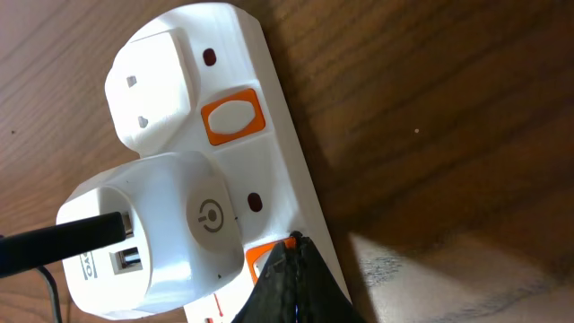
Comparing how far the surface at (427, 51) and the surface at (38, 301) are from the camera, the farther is the surface at (38, 301).
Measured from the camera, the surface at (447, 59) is 90 mm away.
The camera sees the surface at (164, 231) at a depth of 75 mm.
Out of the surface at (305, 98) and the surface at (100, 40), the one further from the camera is the surface at (100, 40).
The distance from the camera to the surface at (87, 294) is 94 mm.
